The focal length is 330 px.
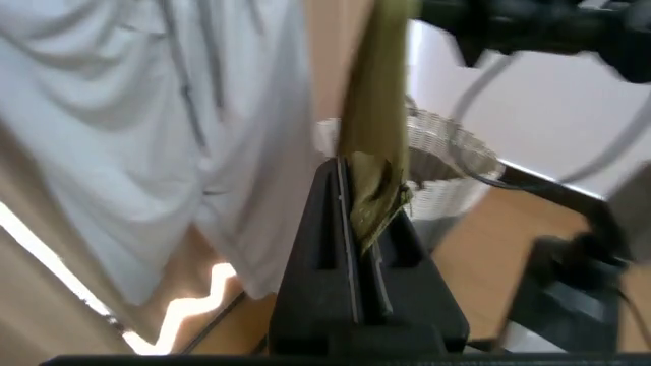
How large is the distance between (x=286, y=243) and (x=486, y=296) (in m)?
0.754

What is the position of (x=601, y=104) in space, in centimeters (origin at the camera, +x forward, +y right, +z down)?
(111.4, 95.2, -27.3)

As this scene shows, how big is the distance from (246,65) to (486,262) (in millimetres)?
1080

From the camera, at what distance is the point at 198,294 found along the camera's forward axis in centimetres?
101.9

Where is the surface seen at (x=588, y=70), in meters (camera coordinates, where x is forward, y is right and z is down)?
(1.085, 0.883, -0.377)

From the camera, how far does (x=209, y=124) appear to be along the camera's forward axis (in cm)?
45.3

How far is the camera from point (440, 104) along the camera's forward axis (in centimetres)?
142.0

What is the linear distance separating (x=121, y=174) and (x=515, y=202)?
1.386 metres

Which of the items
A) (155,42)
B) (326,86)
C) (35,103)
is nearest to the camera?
(155,42)

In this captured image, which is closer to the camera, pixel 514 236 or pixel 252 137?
pixel 252 137

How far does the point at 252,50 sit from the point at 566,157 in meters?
1.374

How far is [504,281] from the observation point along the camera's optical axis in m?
1.095

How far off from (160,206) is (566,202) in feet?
4.934

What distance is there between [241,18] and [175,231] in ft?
1.311

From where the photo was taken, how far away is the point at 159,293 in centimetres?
90.4

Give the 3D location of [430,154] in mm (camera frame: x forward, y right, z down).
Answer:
(1100, 362, -101)

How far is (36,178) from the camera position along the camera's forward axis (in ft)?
1.750

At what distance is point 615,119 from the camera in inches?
44.10

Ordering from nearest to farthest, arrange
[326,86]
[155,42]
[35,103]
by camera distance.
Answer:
[155,42]
[35,103]
[326,86]

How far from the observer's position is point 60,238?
1.975ft

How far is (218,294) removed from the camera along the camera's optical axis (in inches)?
41.80

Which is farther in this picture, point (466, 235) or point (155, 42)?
point (466, 235)
